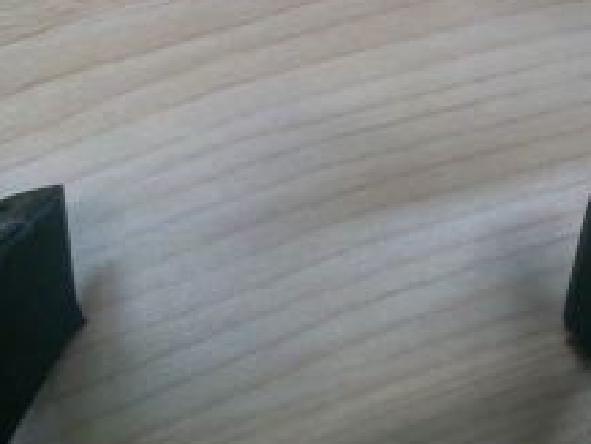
[request] How far back from the lens is the spot at (475, 200) in cm? No need to be exact. Number only.
[reply] 11
[request] What is the depth value of the spot at (1, 189) in cm? No need to be exact. Number only.
[reply] 11
[request] camera to the spot at (219, 295) distance pls
In cm, please. No need to be exact. Number only.
[reply] 10
[request] camera to the spot at (58, 300) longer than camera to the spot at (415, 232)? (Y/N)
[reply] N.
[request] Looking at this photo, what's the depth of the spot at (224, 132) in cm? No need to be exact. Number only.
[reply] 11
[request] In the actual world, the spot at (475, 200) is how far from the spot at (58, 300) in cm? No need to be exact. Number only.
[reply] 7
[request] How far apart are the spot at (1, 189) and the spot at (113, 314) in real space, point to point in cm? No need to be exact. Number only.
[reply] 3
[request] If I'm looking through this camera, how far away is the spot at (113, 314) in cm? No need to be exact. Number only.
[reply] 10
